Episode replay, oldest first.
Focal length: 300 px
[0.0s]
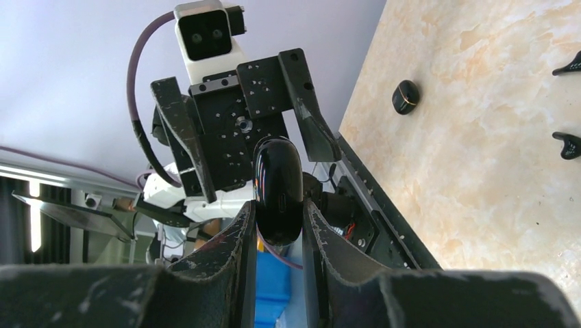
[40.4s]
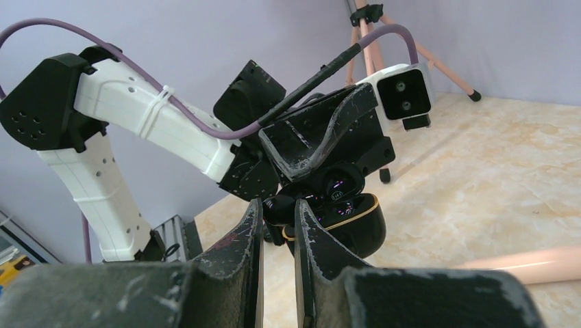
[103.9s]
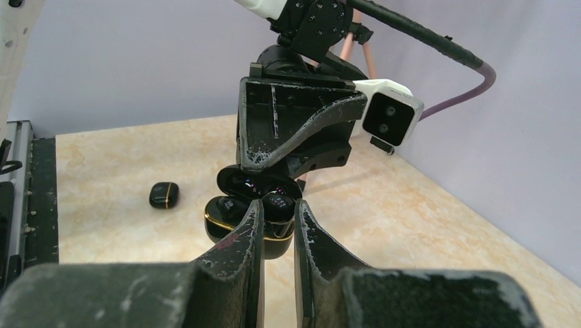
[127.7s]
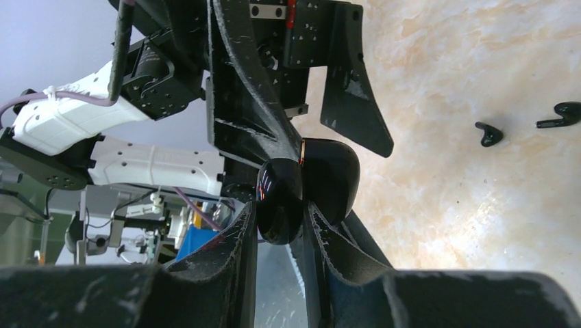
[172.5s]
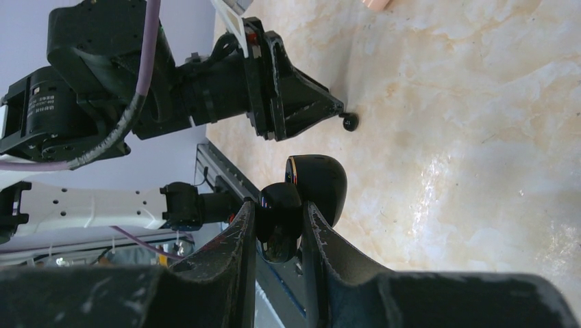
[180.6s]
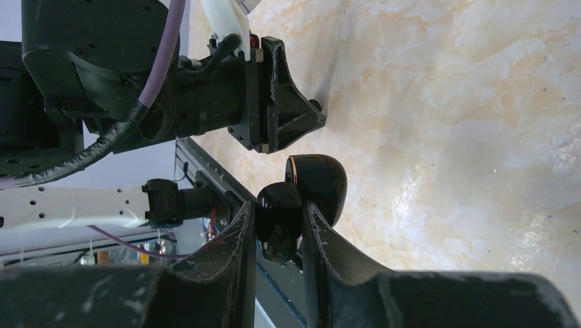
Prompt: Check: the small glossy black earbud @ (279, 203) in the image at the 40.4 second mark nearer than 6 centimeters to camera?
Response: No

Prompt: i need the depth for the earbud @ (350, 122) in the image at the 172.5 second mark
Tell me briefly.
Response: 31.8 centimeters from the camera.

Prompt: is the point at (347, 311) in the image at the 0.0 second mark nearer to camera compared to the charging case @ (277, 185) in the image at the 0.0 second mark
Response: Yes

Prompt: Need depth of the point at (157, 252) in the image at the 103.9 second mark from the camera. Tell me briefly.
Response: 41.2 centimeters, roughly.

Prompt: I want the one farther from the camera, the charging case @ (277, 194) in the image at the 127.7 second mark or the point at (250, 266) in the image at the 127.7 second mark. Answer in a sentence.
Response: The more distant is the charging case @ (277, 194) in the image at the 127.7 second mark.

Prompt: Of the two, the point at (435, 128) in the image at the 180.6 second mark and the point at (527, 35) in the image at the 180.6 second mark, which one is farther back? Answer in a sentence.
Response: It would be the point at (435, 128) in the image at the 180.6 second mark.

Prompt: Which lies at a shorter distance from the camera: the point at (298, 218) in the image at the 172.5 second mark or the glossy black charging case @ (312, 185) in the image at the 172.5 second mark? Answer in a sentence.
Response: That's the point at (298, 218) in the image at the 172.5 second mark.

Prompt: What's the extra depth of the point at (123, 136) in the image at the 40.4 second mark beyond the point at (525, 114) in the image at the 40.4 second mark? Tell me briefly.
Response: by 14.9 centimeters

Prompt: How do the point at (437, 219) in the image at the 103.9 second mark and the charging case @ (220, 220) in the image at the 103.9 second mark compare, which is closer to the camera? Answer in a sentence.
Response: The charging case @ (220, 220) in the image at the 103.9 second mark is closer to the camera.

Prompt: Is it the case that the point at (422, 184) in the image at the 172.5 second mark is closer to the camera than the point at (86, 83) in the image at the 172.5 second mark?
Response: No

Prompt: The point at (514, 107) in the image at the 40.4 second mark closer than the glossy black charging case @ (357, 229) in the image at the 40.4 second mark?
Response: No

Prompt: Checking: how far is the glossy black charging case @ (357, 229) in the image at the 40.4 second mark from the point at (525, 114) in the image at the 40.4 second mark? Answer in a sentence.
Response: It's about 59.7 centimeters.

